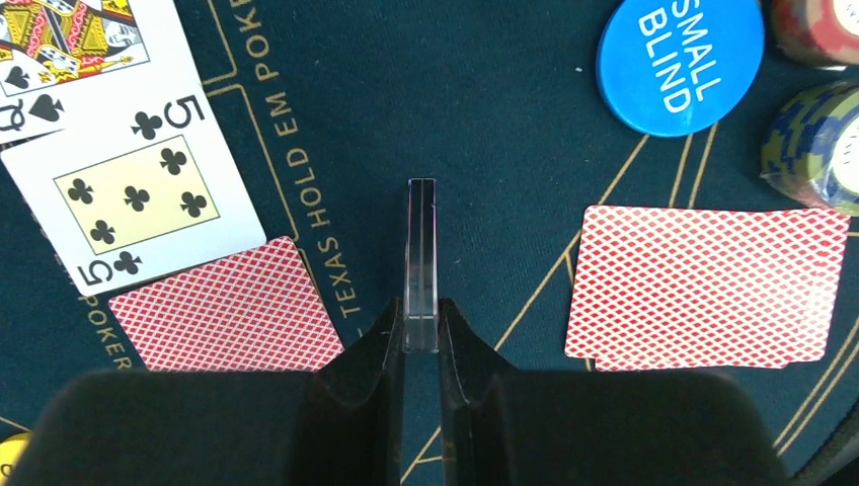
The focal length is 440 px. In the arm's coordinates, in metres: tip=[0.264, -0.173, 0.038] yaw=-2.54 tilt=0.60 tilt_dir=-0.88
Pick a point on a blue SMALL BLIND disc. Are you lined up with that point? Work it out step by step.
Blue SMALL BLIND disc: at (682, 56)
Where the gripper would land, going straight down: (429, 279)
Offset right in the picture: about 0.081 m
Offset up in the picture: about 0.080 m
Picture right, in the arm's axes = (cos(yaw), sin(yaw)) = (cos(-2.54), sin(-2.54)) = (-0.824, -0.566)
Picture up, in the arm's axes = (-sin(yaw), cos(yaw)) = (0.566, -0.824)
Move = offset right * picture right + offset up * picture up = 0.081 * (-0.824, -0.566) + 0.080 * (0.566, -0.824) = (-0.021, -0.112) m
New position = tip + move = (0.264, -0.173) + (-0.021, -0.112) = (0.243, -0.285) m
Distance to move = sqrt((-0.021)^2 + (-0.112)^2) = 0.114 m
Lined up (within 0.02 m)? 0.114 >= 0.02, so no
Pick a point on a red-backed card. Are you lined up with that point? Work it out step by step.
Red-backed card: at (228, 317)
Where the gripper would land, going straight down: (429, 279)
Offset right in the picture: about -0.085 m
Offset up in the picture: about -0.019 m
Picture right, in the arm's axes = (cos(yaw), sin(yaw)) = (cos(-2.54), sin(-2.54)) = (-0.824, -0.566)
Picture up, in the arm's axes = (-sin(yaw), cos(yaw)) = (0.566, -0.824)
Move = offset right * picture right + offset up * picture up = -0.085 * (-0.824, -0.566) + (-0.019) * (0.566, -0.824) = (0.059, 0.064) m
New position = tip + move = (0.264, -0.173) + (0.059, 0.064) = (0.323, -0.109) m
Distance to move = sqrt(0.059^2 + 0.064^2) = 0.087 m
Lined up (within 0.02 m)? 0.087 >= 0.02, so no
